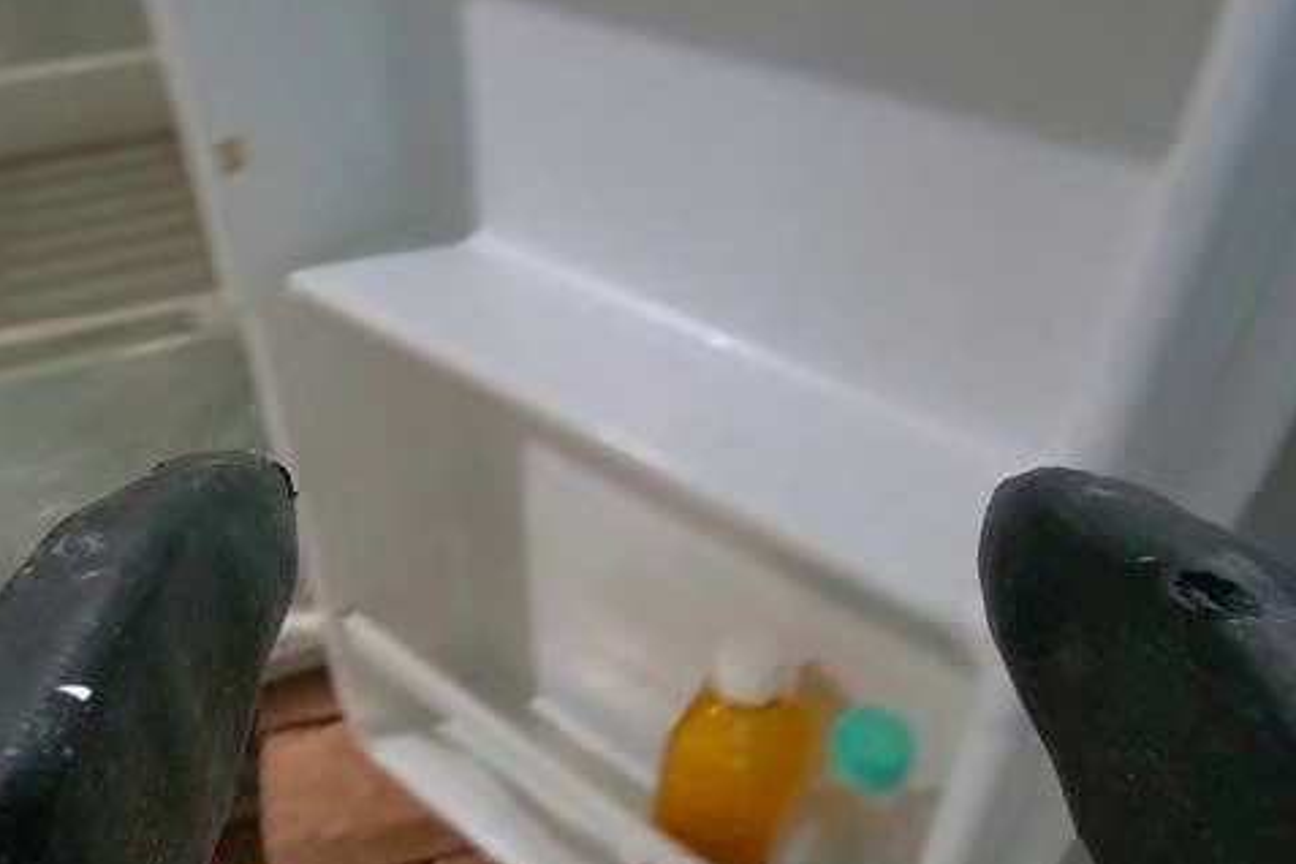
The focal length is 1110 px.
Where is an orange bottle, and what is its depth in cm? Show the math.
Location: (737, 778)
Opposite edges: (669, 728), (804, 787)
Size in pixels = sqrt((804 - 669)^2 + (787 - 728)^2) = 147 px
Real size: about 6.2 cm
Distance from the camera = focal length * real size / size in pixels = 1110 * 6.2 / 147 = 46.8 cm
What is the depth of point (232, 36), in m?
0.419
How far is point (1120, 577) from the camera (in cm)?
8.1
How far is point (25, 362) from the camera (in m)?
0.687
